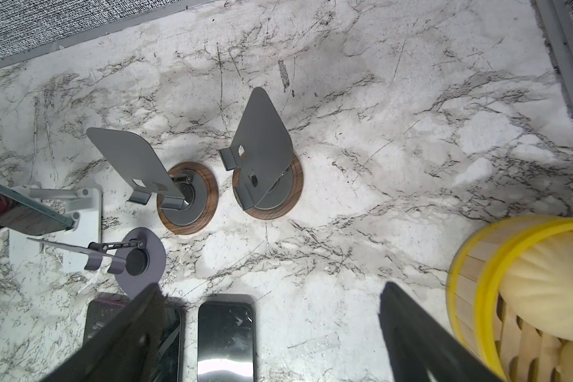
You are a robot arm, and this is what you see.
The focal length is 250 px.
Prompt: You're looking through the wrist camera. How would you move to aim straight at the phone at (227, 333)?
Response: left: 2.1 inches, down: 8.4 inches

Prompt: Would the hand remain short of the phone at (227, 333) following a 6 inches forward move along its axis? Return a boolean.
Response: false

